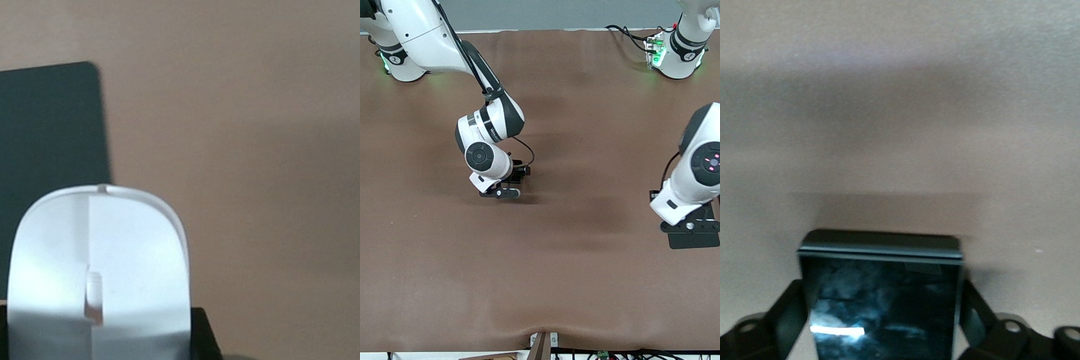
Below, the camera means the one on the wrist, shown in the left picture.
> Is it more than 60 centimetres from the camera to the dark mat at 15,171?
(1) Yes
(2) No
2
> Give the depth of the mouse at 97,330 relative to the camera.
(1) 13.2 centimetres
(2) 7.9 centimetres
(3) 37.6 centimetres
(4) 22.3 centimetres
1
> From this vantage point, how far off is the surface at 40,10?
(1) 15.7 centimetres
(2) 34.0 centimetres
2
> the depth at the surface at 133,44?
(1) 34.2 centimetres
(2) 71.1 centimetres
1
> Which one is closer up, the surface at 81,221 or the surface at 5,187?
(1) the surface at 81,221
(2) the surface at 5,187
1
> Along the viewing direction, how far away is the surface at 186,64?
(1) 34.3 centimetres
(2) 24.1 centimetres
1
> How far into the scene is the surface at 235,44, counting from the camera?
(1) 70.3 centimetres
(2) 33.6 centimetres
2
